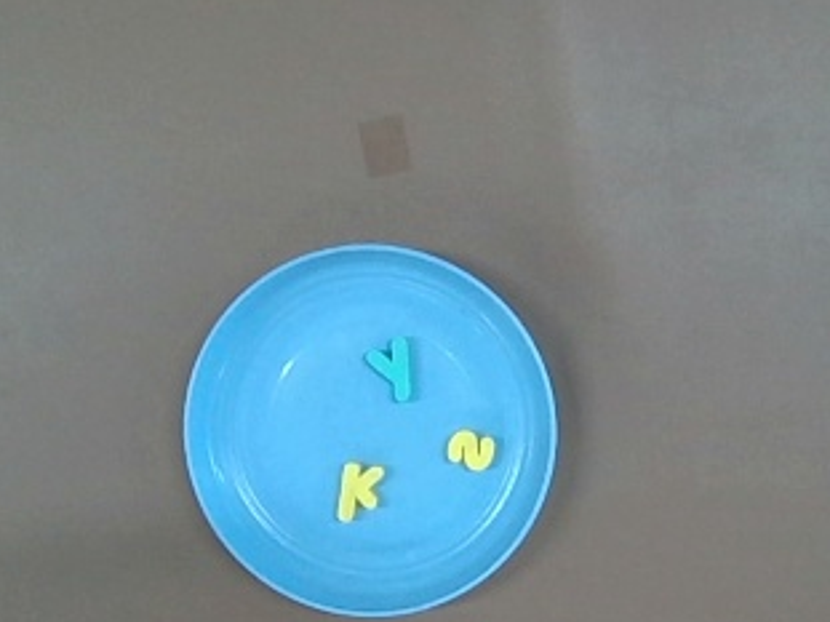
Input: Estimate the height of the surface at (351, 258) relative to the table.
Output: 1.7 cm
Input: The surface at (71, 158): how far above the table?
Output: 0.0 cm
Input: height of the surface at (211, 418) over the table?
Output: 1.8 cm
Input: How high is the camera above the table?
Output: 56.5 cm
